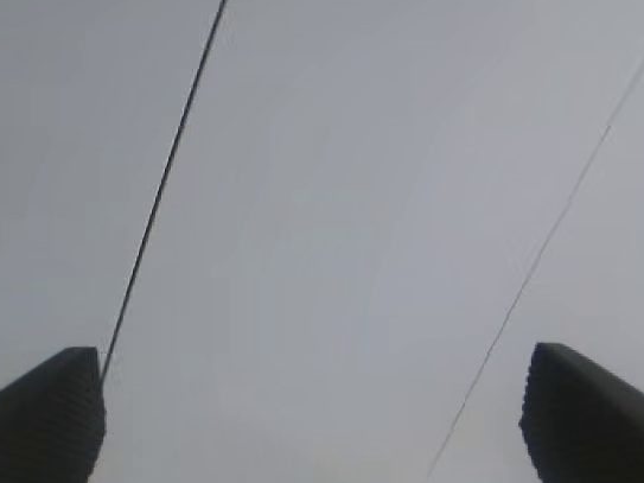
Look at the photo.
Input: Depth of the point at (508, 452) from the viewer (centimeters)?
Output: 64.0 cm
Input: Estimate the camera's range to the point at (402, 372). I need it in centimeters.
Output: 58.7 cm
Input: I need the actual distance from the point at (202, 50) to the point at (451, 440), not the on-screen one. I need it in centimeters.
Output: 43.9 cm
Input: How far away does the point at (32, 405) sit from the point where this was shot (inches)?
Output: 3.7 in
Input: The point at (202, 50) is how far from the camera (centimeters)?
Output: 46.3 cm
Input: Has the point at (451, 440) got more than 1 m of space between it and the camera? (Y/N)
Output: N
